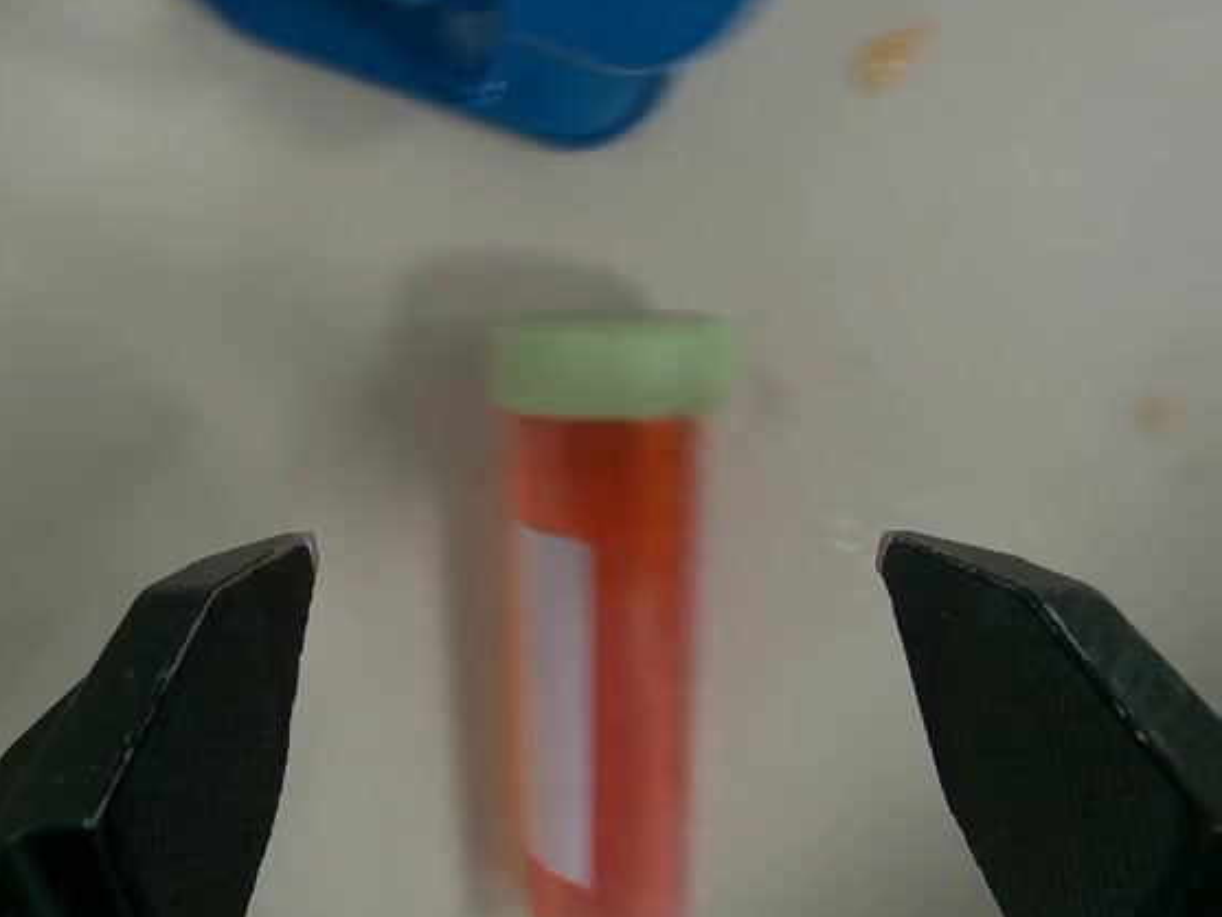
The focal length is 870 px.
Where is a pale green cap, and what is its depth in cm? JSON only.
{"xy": [560, 365], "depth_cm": 11.6}
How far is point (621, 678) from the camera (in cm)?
12.6
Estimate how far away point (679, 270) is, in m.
0.14
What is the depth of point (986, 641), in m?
0.08
